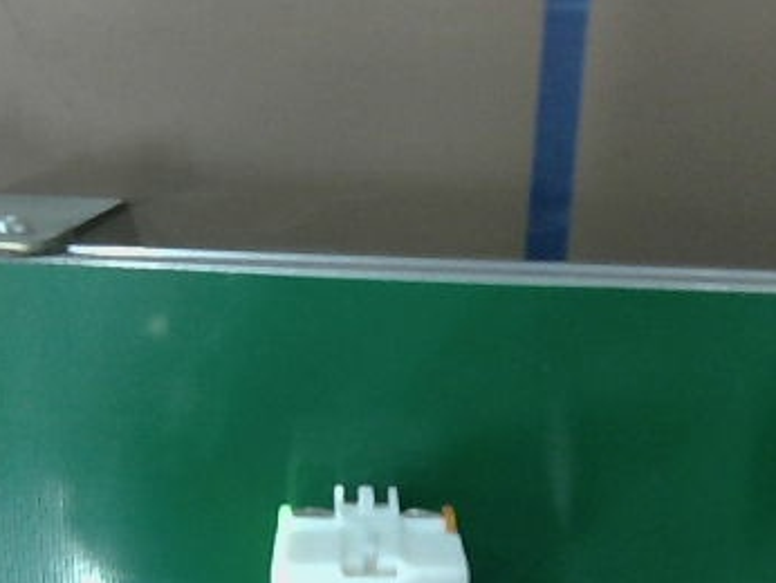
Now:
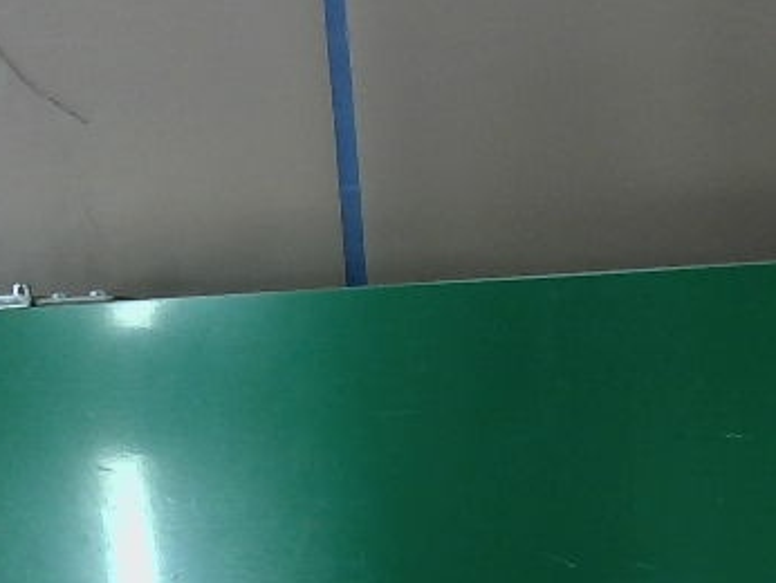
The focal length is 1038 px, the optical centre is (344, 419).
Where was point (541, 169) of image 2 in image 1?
out of view
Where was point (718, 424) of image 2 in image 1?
out of view
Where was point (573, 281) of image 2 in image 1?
out of view
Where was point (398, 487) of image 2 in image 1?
out of view
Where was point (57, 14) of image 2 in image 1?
out of view
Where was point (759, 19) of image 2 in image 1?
out of view
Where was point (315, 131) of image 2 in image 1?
out of view
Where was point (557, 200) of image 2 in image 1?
out of view
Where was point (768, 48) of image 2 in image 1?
out of view
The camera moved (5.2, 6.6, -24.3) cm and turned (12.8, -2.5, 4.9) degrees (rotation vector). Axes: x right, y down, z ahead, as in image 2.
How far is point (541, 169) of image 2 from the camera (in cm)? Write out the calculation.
In image 1: out of view, so can't triangulate
Depth ≈ 48.3 cm
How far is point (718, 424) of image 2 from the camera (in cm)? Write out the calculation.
In image 1: out of view, so can't triangulate
Depth ≈ 42.6 cm
